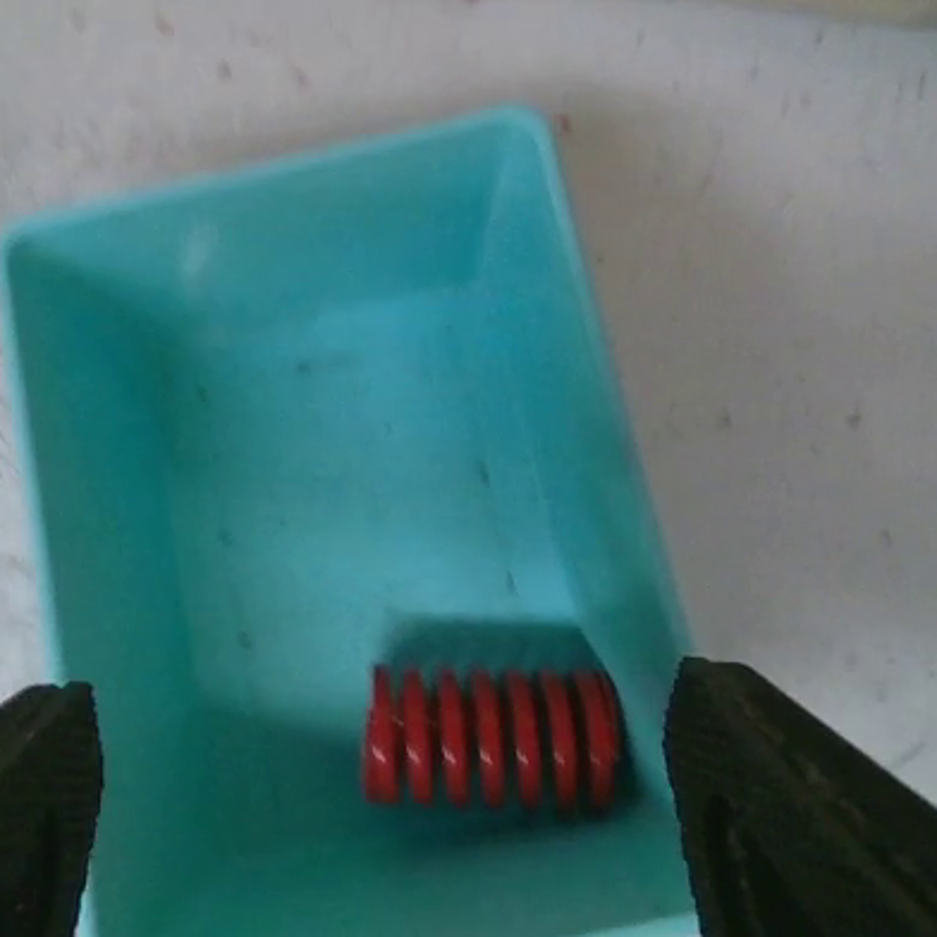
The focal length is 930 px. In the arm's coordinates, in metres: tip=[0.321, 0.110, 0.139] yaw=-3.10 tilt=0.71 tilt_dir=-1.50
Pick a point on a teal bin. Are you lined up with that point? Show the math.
Teal bin: pixel (297, 405)
Where the gripper would land if lowered straight down: (388, 672)
Gap right in the picture ≈ -0.022 m
Gap up in the picture ≈ 0.064 m
Picture right, in the arm's axes = (cos(yaw), sin(yaw)) = (cos(-3.10), sin(-3.10)) = (-0.999, -0.042)
Picture up, in the arm's axes = (-sin(yaw), cos(yaw)) = (0.042, -0.999)
Move = gap right × picture right + gap up × picture up = -0.022 × (-0.999, -0.042) + 0.064 × (0.042, -0.999) = (0.025, -0.063) m
Goal = tip + move = (0.321, 0.110) + (0.025, -0.063) = (0.346, 0.047) m
Length of the move = √(0.025² + (-0.063)²) = 0.068 m
Lined up (within 0.02 m)? 0.068 ≥ 0.02, so no
